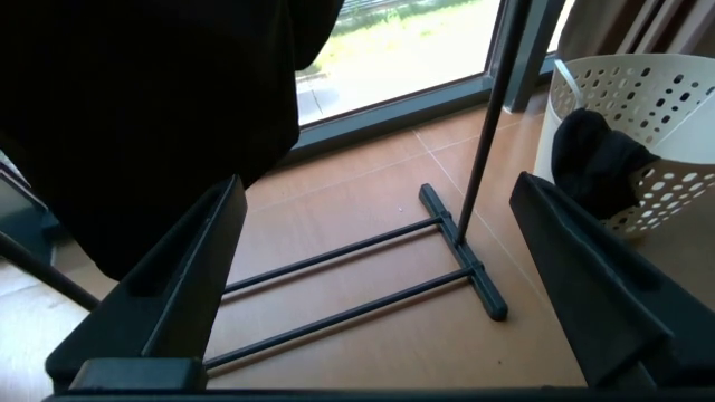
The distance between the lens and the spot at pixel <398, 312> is 81 cm.
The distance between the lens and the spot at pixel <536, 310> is 78 cm.
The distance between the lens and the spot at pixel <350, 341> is 77 cm.
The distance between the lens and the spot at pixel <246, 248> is 95 cm.
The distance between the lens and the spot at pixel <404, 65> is 109 cm.
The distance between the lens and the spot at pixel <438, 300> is 81 cm.
